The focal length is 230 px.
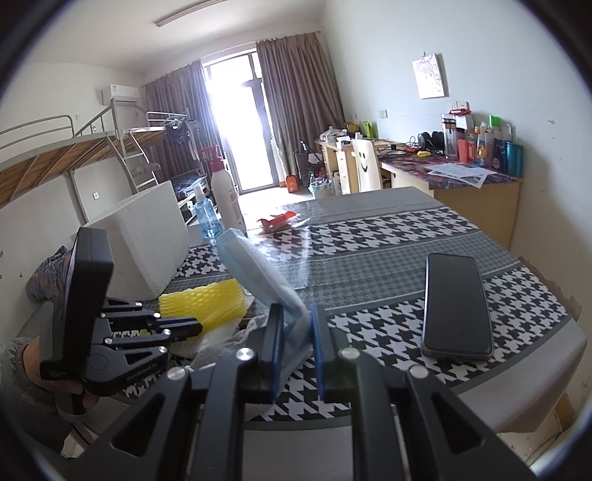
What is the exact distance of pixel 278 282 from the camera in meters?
0.127

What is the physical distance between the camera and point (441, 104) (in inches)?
37.72

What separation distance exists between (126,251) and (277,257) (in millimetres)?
244

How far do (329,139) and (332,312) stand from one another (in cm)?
271.9

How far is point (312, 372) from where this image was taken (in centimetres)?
18.3

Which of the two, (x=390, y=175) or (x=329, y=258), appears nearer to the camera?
(x=329, y=258)

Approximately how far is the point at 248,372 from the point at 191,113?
166.21 inches

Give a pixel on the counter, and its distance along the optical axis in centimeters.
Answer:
[370,255], 32.3 centimeters

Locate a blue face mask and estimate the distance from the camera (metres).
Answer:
(258, 273), 0.129 metres

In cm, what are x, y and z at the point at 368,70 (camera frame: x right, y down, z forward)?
(76.0, -190.5, 172.7)

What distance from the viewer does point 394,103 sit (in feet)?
5.032

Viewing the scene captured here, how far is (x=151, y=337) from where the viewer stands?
0.534ft

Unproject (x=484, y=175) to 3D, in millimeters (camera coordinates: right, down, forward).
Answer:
(691, -282, 584)

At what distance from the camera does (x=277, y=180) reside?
389.4 centimetres

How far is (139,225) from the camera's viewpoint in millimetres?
295

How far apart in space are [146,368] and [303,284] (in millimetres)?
213

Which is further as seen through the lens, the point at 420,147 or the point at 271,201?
the point at 271,201

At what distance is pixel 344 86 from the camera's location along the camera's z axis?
8.770ft

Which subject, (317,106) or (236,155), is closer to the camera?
(317,106)
